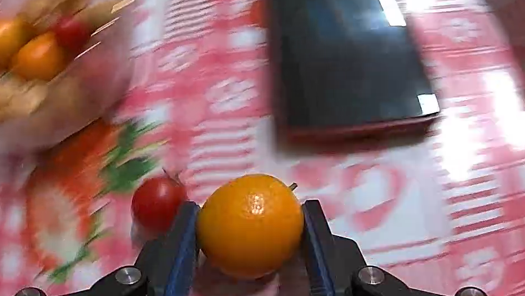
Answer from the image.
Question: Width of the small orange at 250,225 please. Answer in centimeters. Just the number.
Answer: 3

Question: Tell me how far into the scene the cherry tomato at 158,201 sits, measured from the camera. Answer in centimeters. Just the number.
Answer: 12

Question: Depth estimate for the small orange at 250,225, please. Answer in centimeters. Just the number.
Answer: 10

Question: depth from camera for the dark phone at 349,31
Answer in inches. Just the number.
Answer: 6

